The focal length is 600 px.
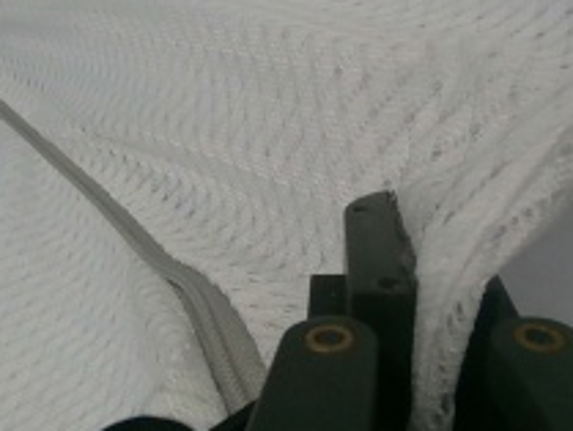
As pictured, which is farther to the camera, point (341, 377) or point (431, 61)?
point (431, 61)

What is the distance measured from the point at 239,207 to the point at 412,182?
6.2 centimetres

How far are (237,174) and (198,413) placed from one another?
0.213 ft

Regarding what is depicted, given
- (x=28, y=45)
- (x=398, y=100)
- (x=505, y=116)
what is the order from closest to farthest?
1. (x=505, y=116)
2. (x=398, y=100)
3. (x=28, y=45)

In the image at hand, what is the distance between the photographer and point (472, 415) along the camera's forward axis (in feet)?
0.246

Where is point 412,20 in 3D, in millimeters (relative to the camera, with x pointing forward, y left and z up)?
(153, -33, 51)

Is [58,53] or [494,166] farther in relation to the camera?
[58,53]

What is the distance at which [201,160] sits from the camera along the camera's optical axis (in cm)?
18.2

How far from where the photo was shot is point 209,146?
0.596 ft

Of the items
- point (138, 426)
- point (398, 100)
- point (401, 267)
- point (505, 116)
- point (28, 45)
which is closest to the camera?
point (138, 426)

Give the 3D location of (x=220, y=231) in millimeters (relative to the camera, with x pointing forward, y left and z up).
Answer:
(169, 18, -5)

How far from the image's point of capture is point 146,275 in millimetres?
180

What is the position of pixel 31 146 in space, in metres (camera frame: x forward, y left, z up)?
(0.246, 0.100, 0.027)

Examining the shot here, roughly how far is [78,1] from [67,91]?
0.142ft

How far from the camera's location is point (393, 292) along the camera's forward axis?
7.6 cm

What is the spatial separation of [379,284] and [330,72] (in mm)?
96

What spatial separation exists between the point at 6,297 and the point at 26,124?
75 millimetres

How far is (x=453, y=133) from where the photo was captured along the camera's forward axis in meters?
0.118

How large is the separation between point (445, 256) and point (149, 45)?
163 mm

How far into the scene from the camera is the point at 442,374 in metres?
0.077

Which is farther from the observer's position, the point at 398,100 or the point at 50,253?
the point at 50,253

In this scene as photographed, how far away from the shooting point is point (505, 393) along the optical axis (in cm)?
6.2

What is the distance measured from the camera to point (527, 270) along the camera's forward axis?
0.317 ft
